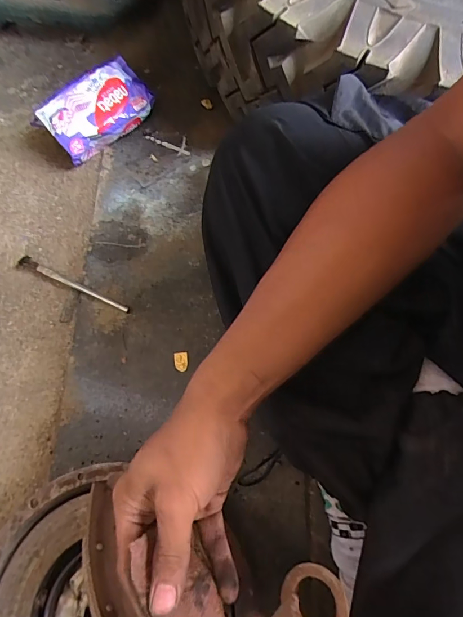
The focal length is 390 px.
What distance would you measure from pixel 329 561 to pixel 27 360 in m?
0.416

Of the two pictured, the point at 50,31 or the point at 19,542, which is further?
the point at 50,31

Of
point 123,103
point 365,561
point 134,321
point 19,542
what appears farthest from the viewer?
point 123,103

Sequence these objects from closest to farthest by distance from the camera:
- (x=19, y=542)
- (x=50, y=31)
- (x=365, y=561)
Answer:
(x=365, y=561)
(x=19, y=542)
(x=50, y=31)

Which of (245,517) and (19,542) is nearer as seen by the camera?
(19,542)

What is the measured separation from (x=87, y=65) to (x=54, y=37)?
0.064 meters

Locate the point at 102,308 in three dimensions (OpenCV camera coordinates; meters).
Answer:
(-0.168, 0.000, 0.511)

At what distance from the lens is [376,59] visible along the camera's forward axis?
14.65 inches

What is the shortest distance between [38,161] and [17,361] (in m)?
0.304

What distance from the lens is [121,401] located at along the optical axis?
472 millimetres

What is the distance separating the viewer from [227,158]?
1.110 ft

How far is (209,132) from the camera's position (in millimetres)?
585

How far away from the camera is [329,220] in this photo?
263 mm

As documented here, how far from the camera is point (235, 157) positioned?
0.334m

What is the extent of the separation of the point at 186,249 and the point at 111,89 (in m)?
0.253

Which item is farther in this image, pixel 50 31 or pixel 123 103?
pixel 50 31

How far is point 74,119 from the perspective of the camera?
54.1cm

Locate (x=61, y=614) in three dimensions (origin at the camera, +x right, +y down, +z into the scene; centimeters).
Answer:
(-16.2, 29.3, 37.6)

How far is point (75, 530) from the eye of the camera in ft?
1.246

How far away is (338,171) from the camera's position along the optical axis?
0.967ft

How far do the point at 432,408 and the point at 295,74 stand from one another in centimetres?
36.0

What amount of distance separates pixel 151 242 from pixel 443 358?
37.8 centimetres

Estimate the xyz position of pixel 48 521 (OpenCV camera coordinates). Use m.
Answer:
(-0.177, 0.206, 0.380)
